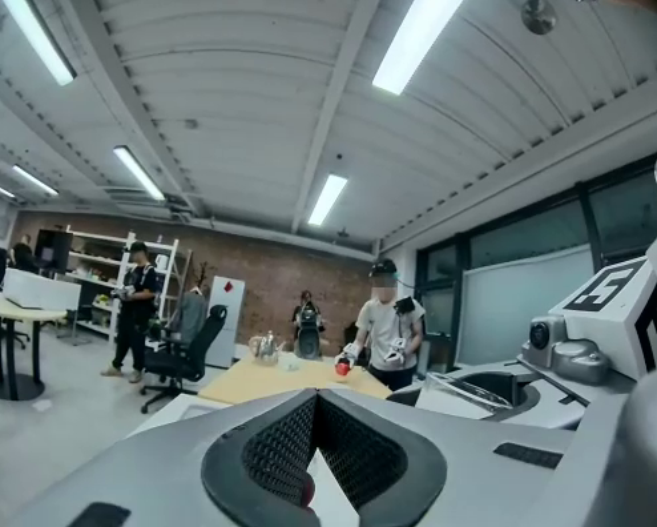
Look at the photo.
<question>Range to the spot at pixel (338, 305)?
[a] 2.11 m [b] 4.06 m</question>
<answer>b</answer>
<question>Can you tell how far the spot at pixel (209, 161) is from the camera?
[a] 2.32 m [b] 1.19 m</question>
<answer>a</answer>
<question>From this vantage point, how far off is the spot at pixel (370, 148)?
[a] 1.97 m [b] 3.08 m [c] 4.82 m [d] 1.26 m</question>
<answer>a</answer>
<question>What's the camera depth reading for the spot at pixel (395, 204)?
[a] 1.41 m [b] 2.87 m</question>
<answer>b</answer>
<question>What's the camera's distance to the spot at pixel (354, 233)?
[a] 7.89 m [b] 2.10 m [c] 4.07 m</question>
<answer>c</answer>
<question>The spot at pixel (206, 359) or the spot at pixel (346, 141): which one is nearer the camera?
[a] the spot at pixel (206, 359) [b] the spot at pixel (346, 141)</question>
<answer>b</answer>
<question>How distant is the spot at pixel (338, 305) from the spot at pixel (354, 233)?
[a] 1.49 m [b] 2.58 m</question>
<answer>a</answer>
